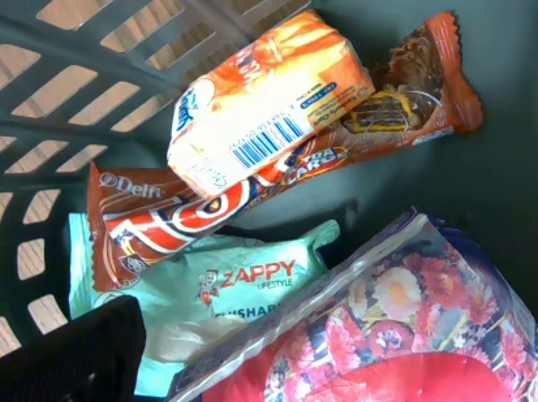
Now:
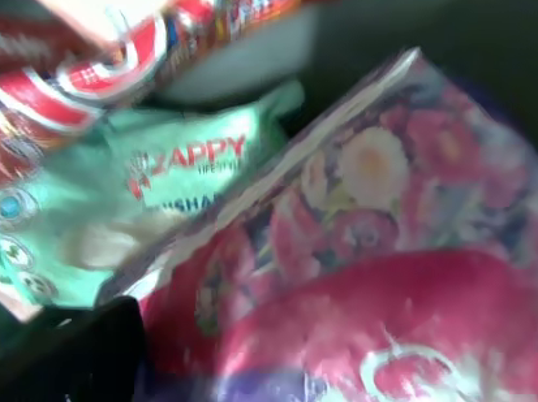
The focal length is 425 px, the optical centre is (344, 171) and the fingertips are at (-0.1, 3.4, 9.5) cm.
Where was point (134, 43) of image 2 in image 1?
[227, 195]
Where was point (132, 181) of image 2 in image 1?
[203, 291]
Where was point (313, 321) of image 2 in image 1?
[353, 401]
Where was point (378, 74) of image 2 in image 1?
[399, 227]
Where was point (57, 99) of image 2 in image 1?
[167, 231]
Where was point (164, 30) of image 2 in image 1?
[248, 187]
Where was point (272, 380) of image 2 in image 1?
out of view
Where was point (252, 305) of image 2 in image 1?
[310, 388]
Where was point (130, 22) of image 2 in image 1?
[228, 184]
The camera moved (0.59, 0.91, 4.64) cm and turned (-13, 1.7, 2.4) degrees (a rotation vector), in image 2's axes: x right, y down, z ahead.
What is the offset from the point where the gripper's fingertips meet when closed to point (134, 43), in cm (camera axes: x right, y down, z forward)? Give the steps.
In image 1: (227, 195)
Lens distortion: small
With the camera's turn undone = (227, 195) rotated by (13, -1.7, -2.4) degrees = (211, 103)
Parallax in x = 211 - 134 = 77 px
Pixels from centre = 211 - 344 = -133 px
Depth = (focal length · move right - pixels from centre · move ahead) / parallax = (425 · 0.59 - (-133) · 4.64) / 77 = (250.75 - (-617.12)) / 77 = 867.87 / 77 = 11.3 cm
Right of the camera = (x - centre x) · depth / focal length = (134 - 344) · 11.3 / 425 = -5.6 cm
Down from the camera = (y - centre y) · depth / focal length = (43 - 171) · 11.3 / 425 = -3.4 cm
Offset = (right, down, depth) - fingertips = (-5.6, -3.4, 11.3) - (-0.1, 3.4, 9.5) = (-5.5, -6.8, 1.8) cm
Between the fingers? no
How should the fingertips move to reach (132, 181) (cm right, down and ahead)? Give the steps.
In image 1: (203, 291)
Lens distortion: small
With the camera's turn undone = (203, 291) rotated by (13, -1.7, -2.4) degrees = (198, 198)
Parallax in x = 198 - 132 = 66 px
Pixels from centre = 198 - 344 = -146 px
Depth = (focal length · move right - pixels from centre · move ahead) / parallax = (425 · 0.59 - (-146) · 4.64) / 66 = (250.75 - (-677.44)) / 66 = 928.19 / 66 = 14.1 cm
Right of the camera = (x - centre x) · depth / focal length = (132 - 344) · 14.1 / 425 = -7.0 cm
Down from the camera = (y - centre y) · depth / focal length = (181 - 171) · 14.1 / 425 = 0.3 cm
Offset = (right, down, depth) - fingertips = (-7.0, 0.3, 14.1) - (-0.1, 3.4, 9.5) = (-6.9, -3.1, 4.6) cm
Between the fingers? no
